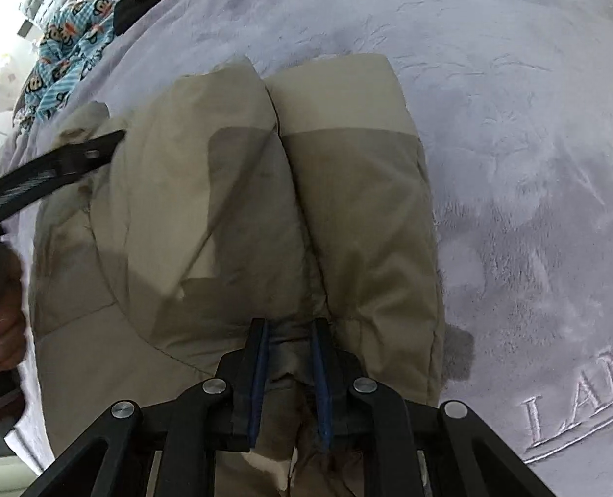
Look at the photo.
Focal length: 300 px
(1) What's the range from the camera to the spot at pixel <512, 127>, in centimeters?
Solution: 13.2 cm
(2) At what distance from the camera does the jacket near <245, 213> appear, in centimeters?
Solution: 11.1 cm
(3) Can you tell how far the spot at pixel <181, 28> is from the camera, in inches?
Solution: 12.4 in
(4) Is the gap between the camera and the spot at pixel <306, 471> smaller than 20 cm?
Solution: Yes
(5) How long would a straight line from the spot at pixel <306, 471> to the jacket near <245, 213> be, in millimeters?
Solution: 103 mm
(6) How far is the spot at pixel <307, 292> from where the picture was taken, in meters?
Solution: 0.122 m
